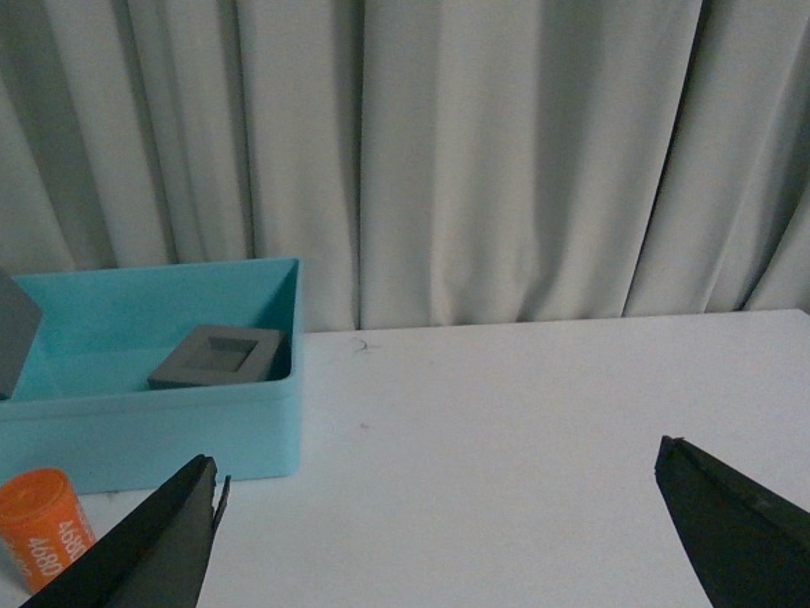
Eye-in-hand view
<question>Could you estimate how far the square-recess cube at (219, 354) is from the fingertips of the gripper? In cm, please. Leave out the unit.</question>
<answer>41.3</answer>
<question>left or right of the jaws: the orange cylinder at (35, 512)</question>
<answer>left</answer>
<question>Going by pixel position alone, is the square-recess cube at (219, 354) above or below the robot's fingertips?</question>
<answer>above</answer>
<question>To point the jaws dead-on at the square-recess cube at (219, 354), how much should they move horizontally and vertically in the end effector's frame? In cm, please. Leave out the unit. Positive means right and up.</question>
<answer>(-14.4, -18.8)</answer>
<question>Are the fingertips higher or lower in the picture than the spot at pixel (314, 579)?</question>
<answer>higher</answer>
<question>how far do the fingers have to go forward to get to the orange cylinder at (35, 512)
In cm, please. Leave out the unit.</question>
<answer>15.1</answer>
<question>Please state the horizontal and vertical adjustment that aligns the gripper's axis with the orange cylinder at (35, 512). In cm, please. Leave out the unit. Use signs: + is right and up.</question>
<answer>(-20.9, -18.3)</answer>
